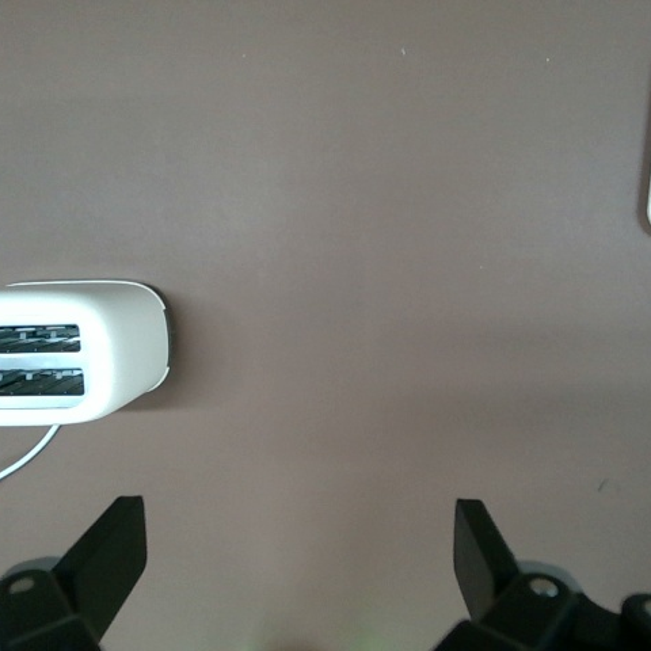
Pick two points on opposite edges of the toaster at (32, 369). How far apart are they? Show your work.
Physical size ≈ 14.0 cm
Endpoints: (32, 284), (32, 425)
Apparent size = 425 − 284 = 141 px
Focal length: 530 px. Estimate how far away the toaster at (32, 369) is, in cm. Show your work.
Depth = focal length × physical size / apparent size = 530 × 14.0 / 141 = 52.6 cm
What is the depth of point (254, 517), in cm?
66.9
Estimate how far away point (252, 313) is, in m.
0.637
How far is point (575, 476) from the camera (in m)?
0.652
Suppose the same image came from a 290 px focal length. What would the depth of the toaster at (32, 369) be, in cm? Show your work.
Depth = focal length × physical size / apparent size = 290 × 14.0 / 141 = 28.8 cm
